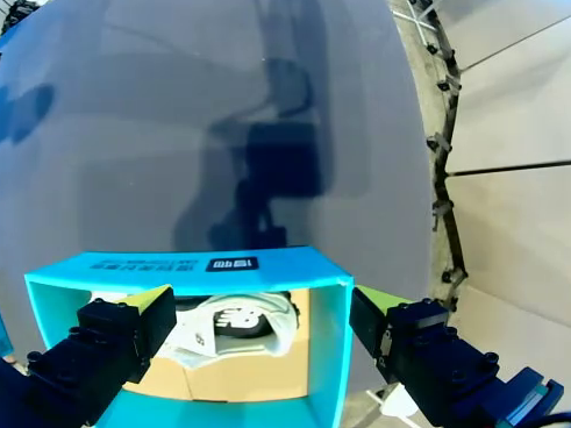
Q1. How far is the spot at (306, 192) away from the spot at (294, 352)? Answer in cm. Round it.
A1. I get 26cm.

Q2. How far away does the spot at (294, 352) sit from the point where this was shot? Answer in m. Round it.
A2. It's roughly 0.36m from the lens.

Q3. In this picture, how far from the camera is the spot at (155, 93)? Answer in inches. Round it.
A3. Depth: 12in.

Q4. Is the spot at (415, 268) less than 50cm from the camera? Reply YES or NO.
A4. YES

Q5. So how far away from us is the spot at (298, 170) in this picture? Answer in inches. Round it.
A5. 14in, roughly.

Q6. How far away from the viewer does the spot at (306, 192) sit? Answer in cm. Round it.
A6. 35cm.

